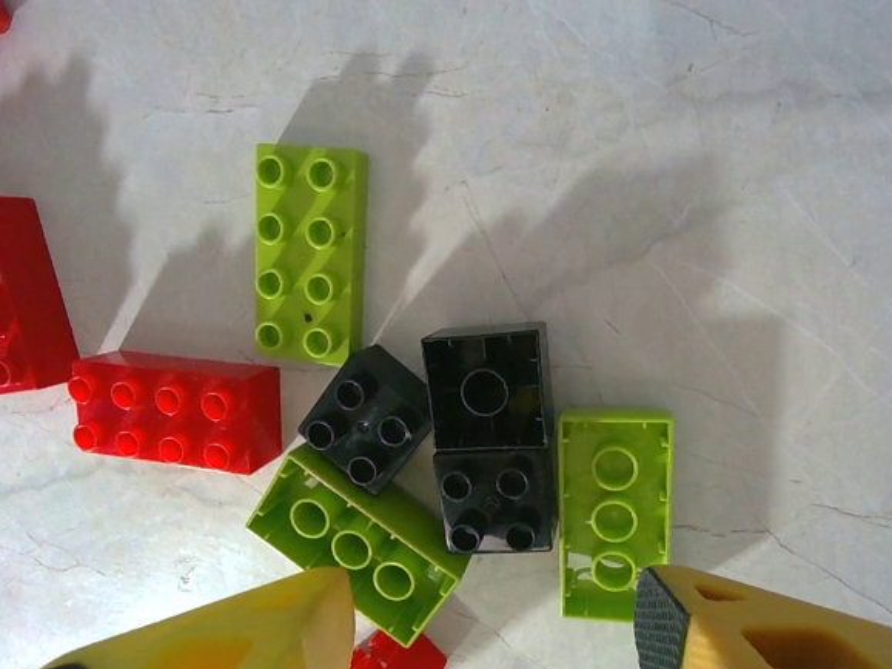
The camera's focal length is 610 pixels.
After a quarter turn counterclockwise, is the red lego @ 39,350 above or below the lime green lego @ 310,188?
below
From the camera's view, which side of the lime green lego @ 310,188 should I push, right or left, to slide it toward the red studded plastic brick @ 148,407?
right
